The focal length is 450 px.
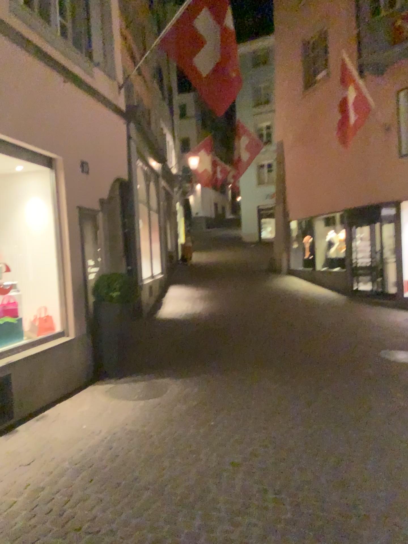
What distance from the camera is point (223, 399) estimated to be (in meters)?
4.60

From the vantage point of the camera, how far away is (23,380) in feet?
14.2

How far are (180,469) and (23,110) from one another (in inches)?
142

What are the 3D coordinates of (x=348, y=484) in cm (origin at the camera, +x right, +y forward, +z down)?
(102, 315, 153)

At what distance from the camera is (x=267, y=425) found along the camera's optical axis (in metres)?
4.05

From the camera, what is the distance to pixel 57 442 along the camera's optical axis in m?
3.59

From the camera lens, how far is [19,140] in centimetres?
440

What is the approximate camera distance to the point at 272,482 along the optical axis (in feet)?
10.2

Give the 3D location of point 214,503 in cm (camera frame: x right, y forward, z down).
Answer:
(7, 285, 150)

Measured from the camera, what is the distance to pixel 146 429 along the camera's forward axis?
387cm

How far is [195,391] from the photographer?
4805mm

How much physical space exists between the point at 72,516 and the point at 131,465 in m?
0.68

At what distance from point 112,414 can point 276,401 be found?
1.65m

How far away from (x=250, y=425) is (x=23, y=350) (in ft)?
7.57

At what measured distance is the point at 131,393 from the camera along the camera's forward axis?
15.5ft

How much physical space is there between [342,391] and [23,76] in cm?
467

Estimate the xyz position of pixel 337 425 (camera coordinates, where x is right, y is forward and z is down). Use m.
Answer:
(1.24, 4.14, 1.46)
